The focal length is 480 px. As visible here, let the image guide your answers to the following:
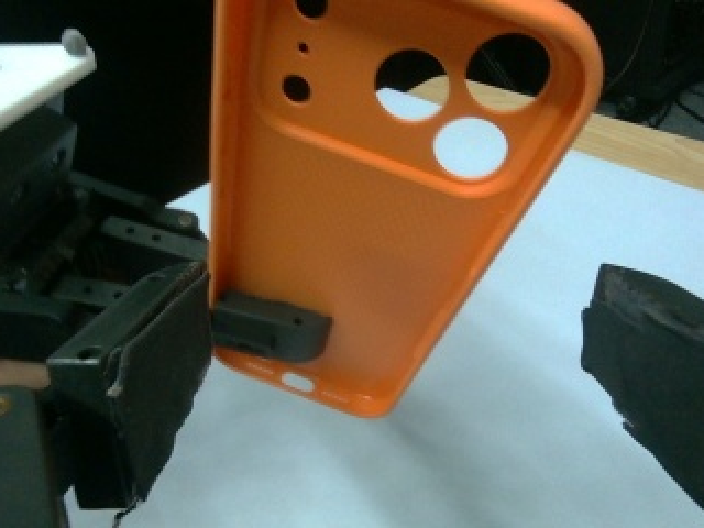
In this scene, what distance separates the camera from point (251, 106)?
12.1 cm

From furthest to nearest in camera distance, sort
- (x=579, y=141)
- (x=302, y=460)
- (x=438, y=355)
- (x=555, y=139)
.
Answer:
(x=579, y=141) → (x=438, y=355) → (x=302, y=460) → (x=555, y=139)

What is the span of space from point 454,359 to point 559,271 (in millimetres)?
103

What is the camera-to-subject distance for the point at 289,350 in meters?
0.16

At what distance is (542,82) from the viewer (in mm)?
1501

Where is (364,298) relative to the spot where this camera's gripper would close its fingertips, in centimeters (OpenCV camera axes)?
(-0.4, 0.5, 4.1)

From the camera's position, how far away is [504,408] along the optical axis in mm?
270

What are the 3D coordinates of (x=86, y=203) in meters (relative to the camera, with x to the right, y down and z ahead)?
(-0.099, -0.022, 0.176)

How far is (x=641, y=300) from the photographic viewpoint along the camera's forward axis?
0.08 meters

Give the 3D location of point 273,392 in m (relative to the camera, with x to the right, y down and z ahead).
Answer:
(-0.051, 0.084, 0.312)

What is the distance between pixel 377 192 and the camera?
127 millimetres

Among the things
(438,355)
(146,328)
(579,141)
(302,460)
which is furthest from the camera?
(579,141)

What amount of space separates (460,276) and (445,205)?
0.077ft

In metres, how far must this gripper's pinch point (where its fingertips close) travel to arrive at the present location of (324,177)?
0.04

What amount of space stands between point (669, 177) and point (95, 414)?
0.47 metres

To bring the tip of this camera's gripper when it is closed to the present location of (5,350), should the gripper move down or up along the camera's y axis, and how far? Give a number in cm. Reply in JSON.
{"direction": "down", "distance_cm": 2.1}

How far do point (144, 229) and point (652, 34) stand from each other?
160.5 cm

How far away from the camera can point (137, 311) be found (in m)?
0.07

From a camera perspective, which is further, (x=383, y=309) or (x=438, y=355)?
(x=438, y=355)

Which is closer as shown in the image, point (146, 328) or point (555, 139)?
point (146, 328)

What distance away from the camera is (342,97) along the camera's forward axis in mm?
115

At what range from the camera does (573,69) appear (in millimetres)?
95

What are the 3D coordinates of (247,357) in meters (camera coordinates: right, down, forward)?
(-0.040, 0.036, 0.184)

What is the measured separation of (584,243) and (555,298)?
0.06m

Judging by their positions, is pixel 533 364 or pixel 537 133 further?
pixel 533 364

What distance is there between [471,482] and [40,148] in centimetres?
23.8

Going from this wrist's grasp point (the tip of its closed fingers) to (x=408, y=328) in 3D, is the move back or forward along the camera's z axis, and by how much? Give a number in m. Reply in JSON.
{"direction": "forward", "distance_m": 0.045}
